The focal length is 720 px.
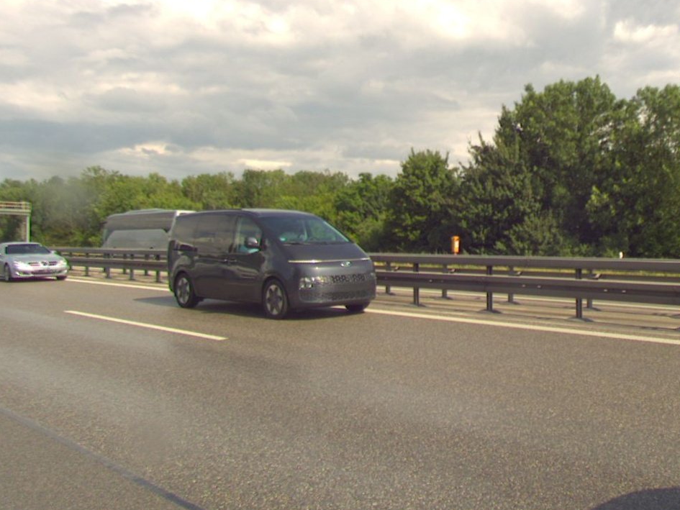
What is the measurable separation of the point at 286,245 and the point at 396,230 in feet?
126

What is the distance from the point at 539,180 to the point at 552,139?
2.90 meters

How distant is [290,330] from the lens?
1142 cm

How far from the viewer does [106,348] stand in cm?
1020

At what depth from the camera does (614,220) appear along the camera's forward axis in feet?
133

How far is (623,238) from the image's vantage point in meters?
38.6

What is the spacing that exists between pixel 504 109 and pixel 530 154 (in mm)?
4010

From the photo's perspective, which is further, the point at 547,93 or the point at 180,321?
the point at 547,93

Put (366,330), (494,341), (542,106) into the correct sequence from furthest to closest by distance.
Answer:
(542,106), (366,330), (494,341)

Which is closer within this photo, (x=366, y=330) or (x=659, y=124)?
(x=366, y=330)

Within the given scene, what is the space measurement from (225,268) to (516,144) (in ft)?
108

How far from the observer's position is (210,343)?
10.4m

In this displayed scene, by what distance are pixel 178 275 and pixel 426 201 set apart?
117 feet

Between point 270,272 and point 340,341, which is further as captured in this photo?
point 270,272

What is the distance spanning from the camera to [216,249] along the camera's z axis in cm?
1442

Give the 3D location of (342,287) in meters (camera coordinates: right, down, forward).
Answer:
(0.06, 0.56, 13.01)

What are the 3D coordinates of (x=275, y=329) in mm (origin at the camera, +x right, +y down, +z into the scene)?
(-975, 1141, 11763)

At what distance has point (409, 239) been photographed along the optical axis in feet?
163

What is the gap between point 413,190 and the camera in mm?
50222

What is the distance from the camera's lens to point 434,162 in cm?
5141

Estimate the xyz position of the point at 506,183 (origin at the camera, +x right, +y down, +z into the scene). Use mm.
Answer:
(10003, -4178, 41981)

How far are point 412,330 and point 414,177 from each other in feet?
133

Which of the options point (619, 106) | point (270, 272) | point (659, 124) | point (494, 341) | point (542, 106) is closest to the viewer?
point (494, 341)
